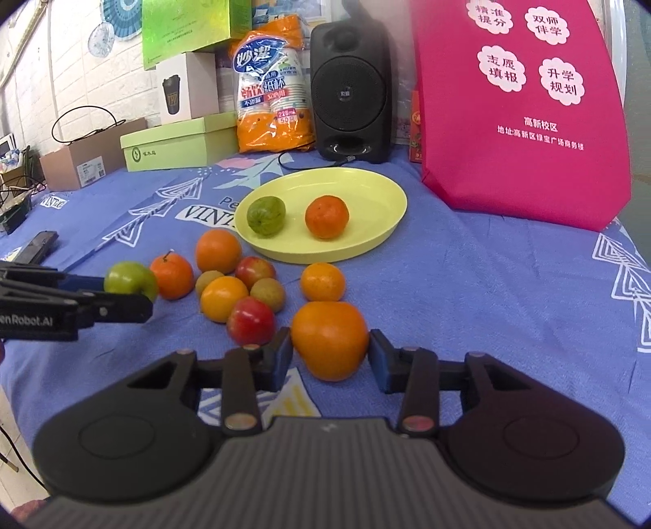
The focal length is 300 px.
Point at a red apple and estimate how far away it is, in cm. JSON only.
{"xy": [252, 322], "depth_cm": 17.6}
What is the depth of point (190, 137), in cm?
48.2
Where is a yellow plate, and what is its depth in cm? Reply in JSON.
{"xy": [376, 201], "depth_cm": 34.6}
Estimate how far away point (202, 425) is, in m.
0.052
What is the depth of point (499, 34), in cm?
26.9
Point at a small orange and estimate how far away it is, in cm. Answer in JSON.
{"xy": [322, 280], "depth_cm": 21.1}
